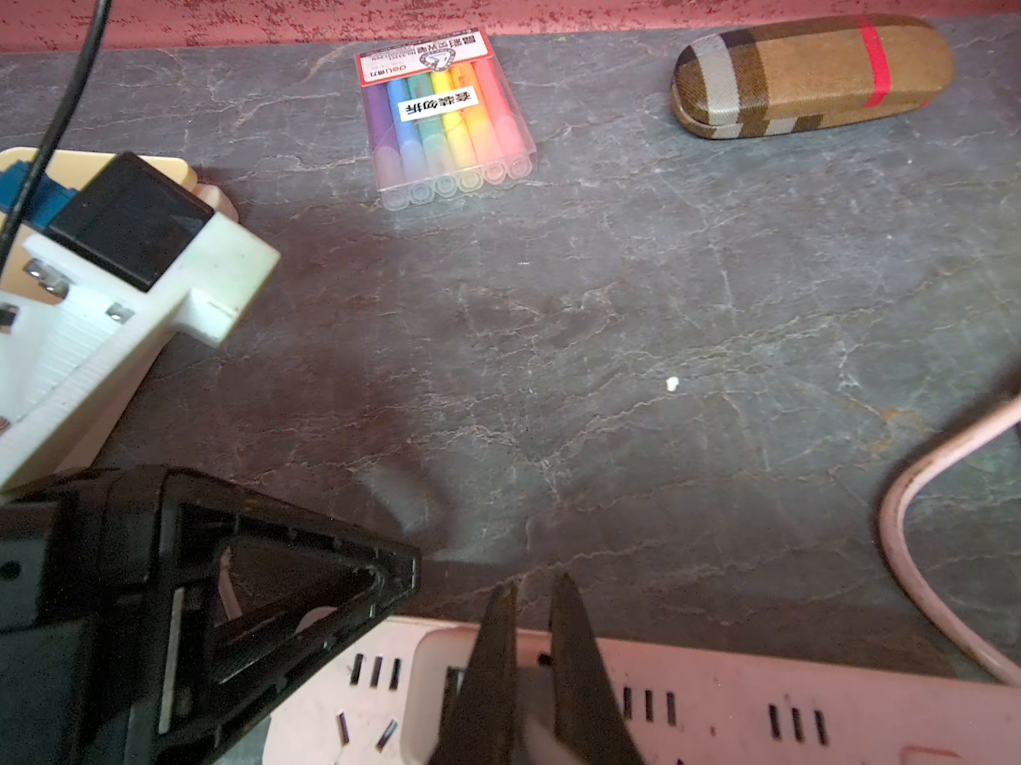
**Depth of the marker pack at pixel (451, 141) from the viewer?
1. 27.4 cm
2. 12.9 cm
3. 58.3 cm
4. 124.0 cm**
1.

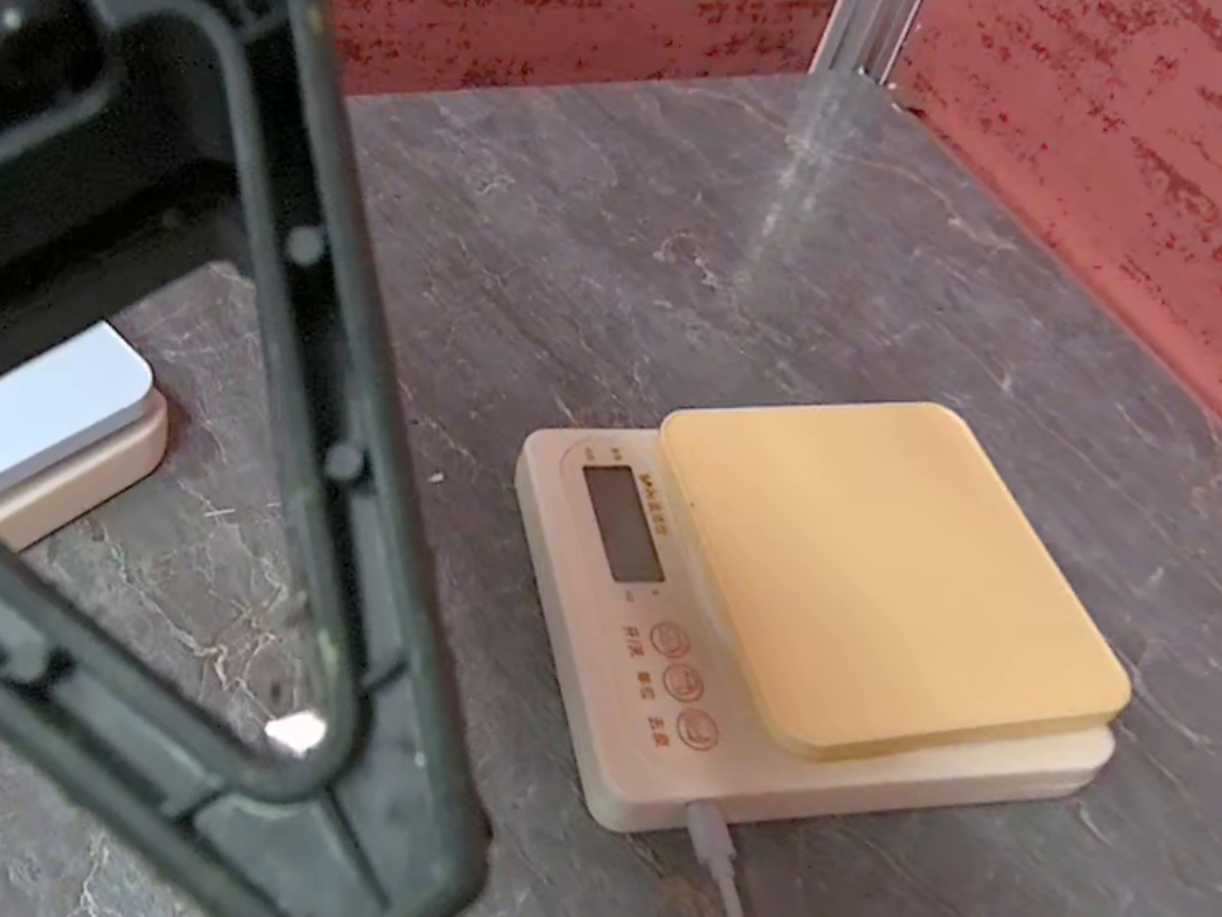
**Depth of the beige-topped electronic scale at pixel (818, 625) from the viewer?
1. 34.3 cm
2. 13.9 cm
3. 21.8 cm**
1.

